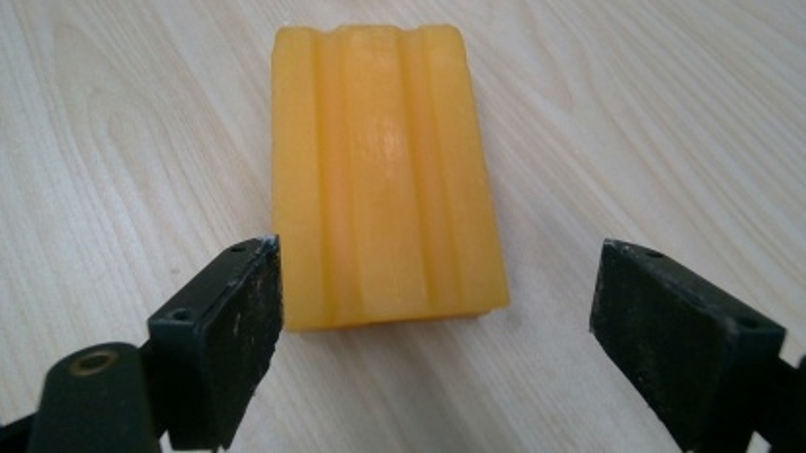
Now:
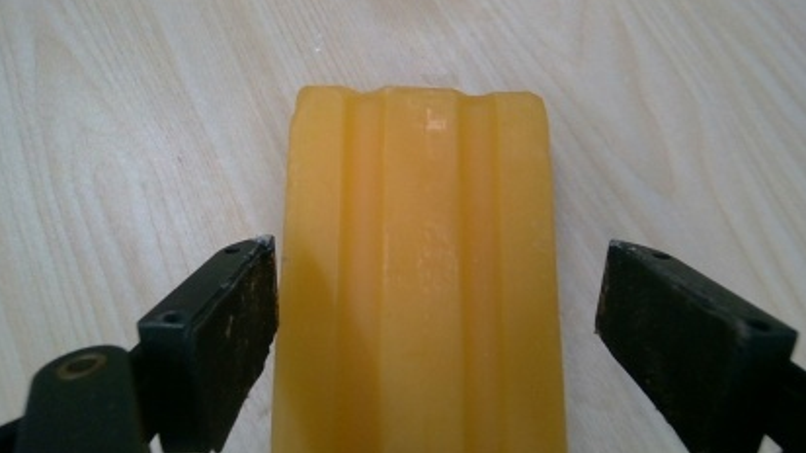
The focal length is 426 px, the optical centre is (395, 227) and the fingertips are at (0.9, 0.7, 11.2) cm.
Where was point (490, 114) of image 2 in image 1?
[422, 43]
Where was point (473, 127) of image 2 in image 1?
[410, 57]
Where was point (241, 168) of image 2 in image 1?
[233, 114]
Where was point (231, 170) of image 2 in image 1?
[224, 115]
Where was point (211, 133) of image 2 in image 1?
[207, 90]
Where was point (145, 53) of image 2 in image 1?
[146, 32]
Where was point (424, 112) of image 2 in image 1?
[372, 45]
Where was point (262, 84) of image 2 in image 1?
[244, 50]
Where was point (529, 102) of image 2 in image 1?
[449, 31]
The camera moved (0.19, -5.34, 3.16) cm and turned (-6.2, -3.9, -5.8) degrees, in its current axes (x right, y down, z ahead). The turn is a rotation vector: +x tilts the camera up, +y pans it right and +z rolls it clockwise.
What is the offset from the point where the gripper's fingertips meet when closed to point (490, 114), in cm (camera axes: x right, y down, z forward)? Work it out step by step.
Match in image 1: (422, 43)
Lens distortion: small
Without the rotation = (422, 43) rotated by (6.2, 3.9, 5.8) degrees = (476, -11)
Shift in y = -11 − 114 = -125 px
Pixels from centre = -11 − 227 = -238 px
Depth = (focal length × move down − pixels from centre × move ahead) / shift = (426 × (-5.34) − (-238) × 3.16) / (-125) = (-2274.84 − (-752.08)) / (-125) = -1522.76 / (-125) = 12.2 cm
Right of the camera = (x − centre x) × depth / focal length = (490 − 395) × 12.2 / 426 = 2.7 cm
Down from the camera = (y − centre y) × depth / focal length = (114 − 227) × 12.2 / 426 = -3.2 cm
Offset = (right, down, depth) − fingertips = (2.7, -3.2, 12.2) − (0.9, 0.7, 11.2) = (1.8, -3.9, 1.0) cm
If I closed now, would that point be between the fingertips? no
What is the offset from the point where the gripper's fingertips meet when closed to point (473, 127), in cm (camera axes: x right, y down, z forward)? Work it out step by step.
Match in image 1: (410, 57)
Lens distortion: small
Without the rotation = (410, 57) rotated by (6.2, 3.9, 5.8) degrees = (461, 4)
Shift in y = 4 − 127 = -123 px
Pixels from centre = 4 − 227 = -223 px
Depth = (focal length × move down − pixels from centre × move ahead) / shift = (426 × (-5.34) − (-223) × 3.16) / (-123) = (-2274.84 − (-704.68)) / (-123) = -1570.16 / (-123) = 12.8 cm
Right of the camera = (x − centre x) × depth / focal length = (473 − 395) × 12.8 / 426 = 2.3 cm
Down from the camera = (y − centre y) × depth / focal length = (127 − 227) × 12.8 / 426 = -3.0 cm
Offset = (right, down, depth) − fingertips = (2.3, -3.0, 12.8) − (0.9, 0.7, 11.2) = (1.4, -3.7, 1.6) cm
If I closed now, would that point be between the fingertips? no
